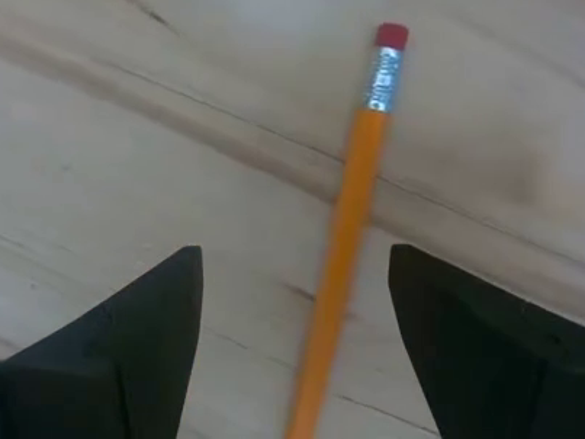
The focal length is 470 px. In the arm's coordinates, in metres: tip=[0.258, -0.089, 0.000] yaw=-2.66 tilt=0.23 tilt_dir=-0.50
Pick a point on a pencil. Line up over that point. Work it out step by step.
Pencil: at (344, 223)
Spot straight below the gripper: (297, 241)
Offset right in the image ≈ 0.012 m
Offset up in the image ≈ 0.006 m
Image right, in the arm's axes = (cos(yaw), sin(yaw)) = (cos(-2.66), sin(-2.66)) = (-0.886, -0.463)
Image up, in the arm's axes = (-sin(yaw), cos(yaw)) = (0.463, -0.886)
Move = offset right × image right + offset up × image up = 0.012 × (-0.886, -0.463) + 0.006 × (0.463, -0.886) = (-0.008, -0.011) m
Target = tip + move = (0.258, -0.089) + (-0.008, -0.011) = (0.250, -0.100) m
Length of the move = √((-0.008)² + (-0.011)²) = 0.014 m
Lined up before moving (within 0.02 m)? 0.014 < 0.02, so yes
